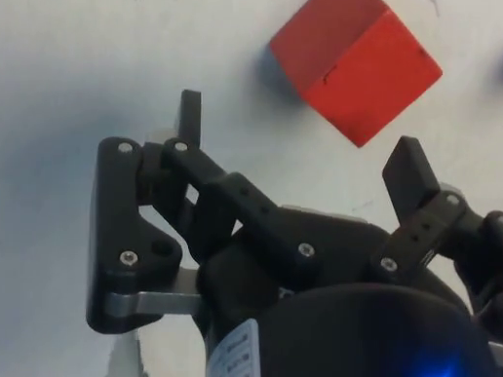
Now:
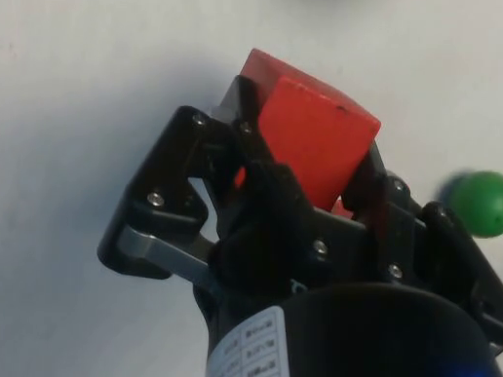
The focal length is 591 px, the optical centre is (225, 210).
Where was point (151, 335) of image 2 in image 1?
[290, 151]
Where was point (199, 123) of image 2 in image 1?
moved
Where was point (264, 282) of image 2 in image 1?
moved
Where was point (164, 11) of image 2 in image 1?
out of view
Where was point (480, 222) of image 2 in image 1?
out of view
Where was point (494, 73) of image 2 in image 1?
out of view
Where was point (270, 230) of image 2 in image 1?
moved
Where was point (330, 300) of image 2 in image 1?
on the gripper
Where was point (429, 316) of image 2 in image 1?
on the gripper
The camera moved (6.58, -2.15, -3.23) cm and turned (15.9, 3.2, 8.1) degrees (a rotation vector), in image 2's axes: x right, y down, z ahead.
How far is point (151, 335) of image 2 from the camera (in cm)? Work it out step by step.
Match in image 1: (290, 151)
Lens distortion: small
Corrected for the turn = (290, 151) rotated by (-15.9, -3.2, -8.1) degrees = (260, 309)
Parallax in x = 260 - 151 = 109 px
Pixels from centre = 260 - 225 = 35 px
Depth = (focal length * move right - pixels from centre * move ahead) / parallax = (591 * 6.58 - 35 * (-3.23)) / 109 = (3888.78 - (-113.05)) / 109 = 4001.83 / 109 = 36.7 cm
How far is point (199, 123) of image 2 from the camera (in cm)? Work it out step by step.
Match in image 1: it moved, so can't triangulate
Depth ~ 18.8 cm
